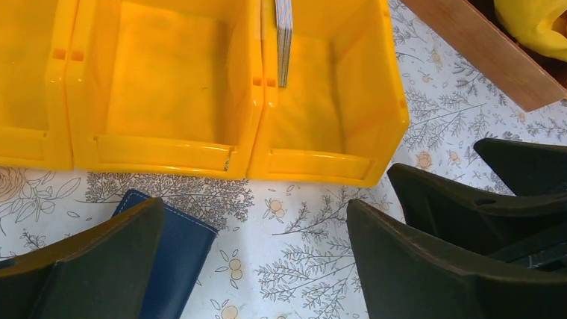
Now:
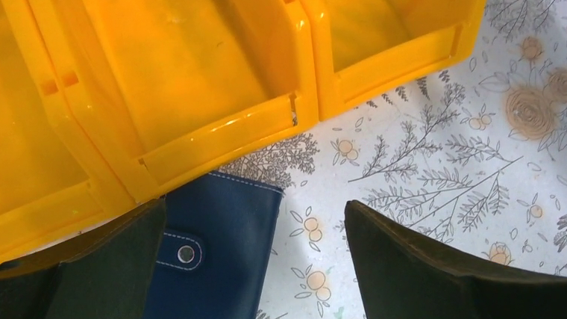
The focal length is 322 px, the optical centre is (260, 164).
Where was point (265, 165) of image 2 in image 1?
[207, 207]
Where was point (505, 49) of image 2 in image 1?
[407, 156]
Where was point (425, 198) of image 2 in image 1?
[330, 259]
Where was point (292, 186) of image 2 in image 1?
[225, 229]
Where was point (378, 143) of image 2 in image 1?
[302, 208]
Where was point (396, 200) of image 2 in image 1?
[307, 257]
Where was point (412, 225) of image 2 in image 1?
[316, 280]
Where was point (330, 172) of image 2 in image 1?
[259, 224]
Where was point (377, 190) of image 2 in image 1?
[294, 246]
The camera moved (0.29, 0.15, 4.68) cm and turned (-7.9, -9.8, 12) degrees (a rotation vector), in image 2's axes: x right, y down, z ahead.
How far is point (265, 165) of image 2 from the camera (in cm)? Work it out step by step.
Same point in image 1: (207, 207)
Lens distortion: small
Without the rotation = (207, 207) rotated by (7.9, 9.8, -12) degrees = (268, 166)
Disparity in x = 268 − 265 = 3 px, too small to triangulate
Depth ≈ 22.4 cm
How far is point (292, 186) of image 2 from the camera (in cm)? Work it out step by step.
Same point in image 1: (225, 229)
Lens distortion: small
Without the rotation = (225, 229) rotated by (7.9, 9.8, -12) degrees = (289, 184)
Disparity in x = 289 − 292 = -3 px, too small to triangulate
Depth ≈ 22.3 cm
